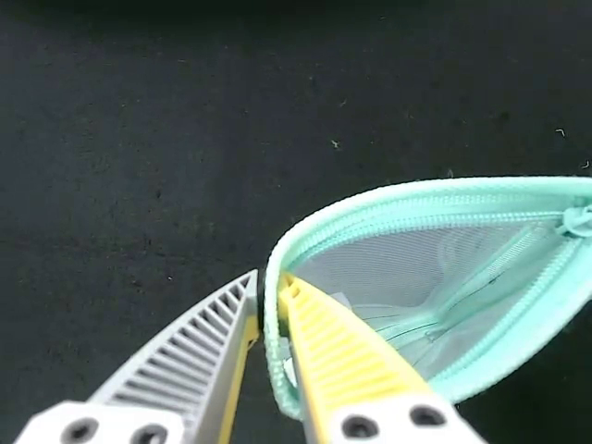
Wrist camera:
Question: How far off is the surface at (253, 399) from whoever took this picture? Roughly is fine.
Answer: 11 in from the camera.

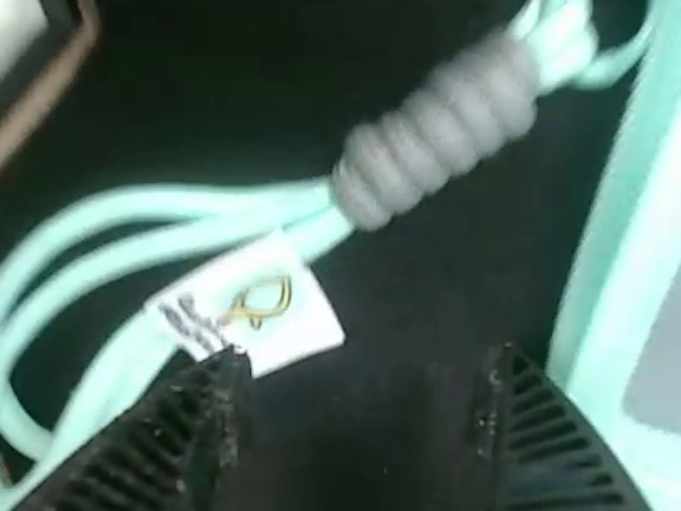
Question: How far off is the surface at (346, 230) from whoever took this picture? Roughly is fine.
Answer: 5 in from the camera.

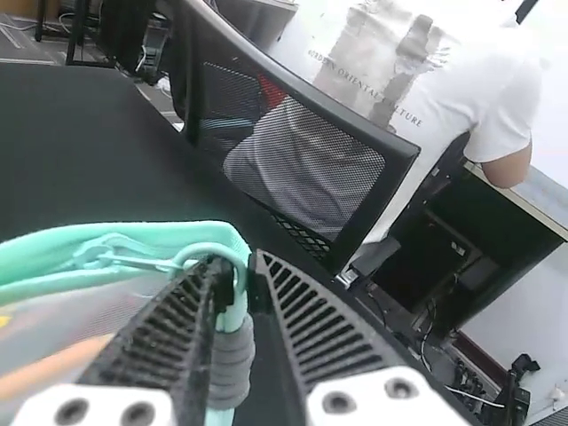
Question: How far off is the surface at (64, 144) from whoever took this picture? Roughly is fine.
Answer: 20 in from the camera.

